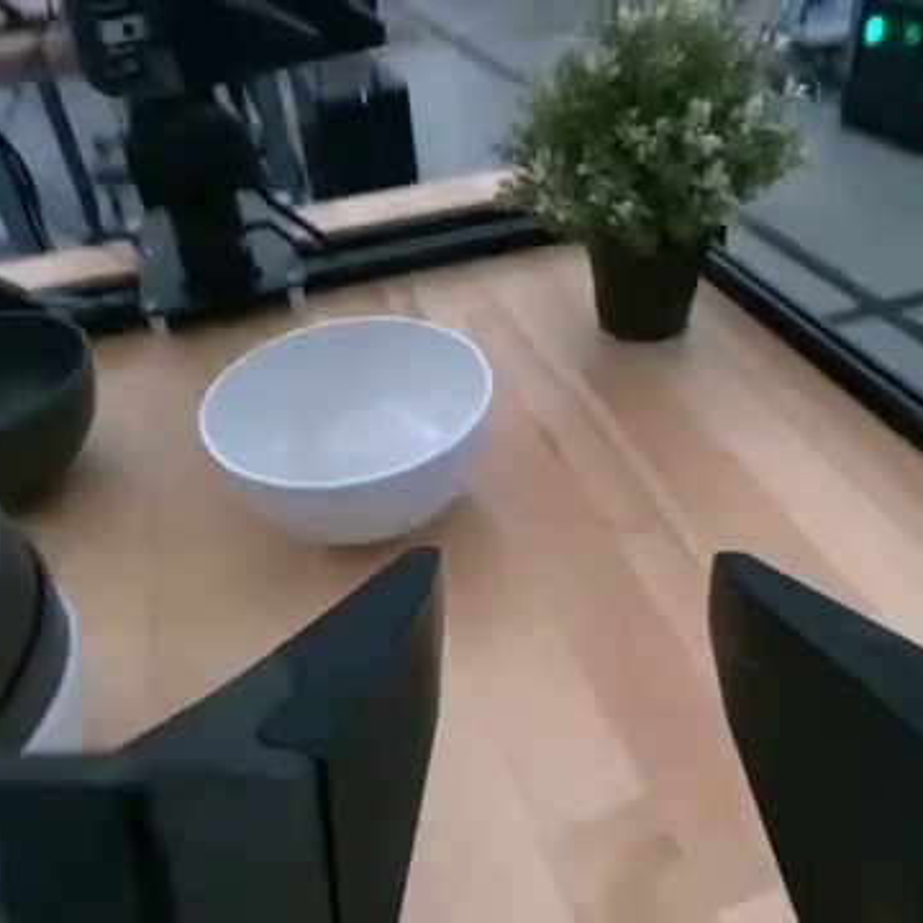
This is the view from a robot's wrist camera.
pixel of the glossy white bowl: column 344, row 421
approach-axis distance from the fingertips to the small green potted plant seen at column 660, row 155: 16 inches
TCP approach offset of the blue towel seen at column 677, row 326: can't see any blue towel
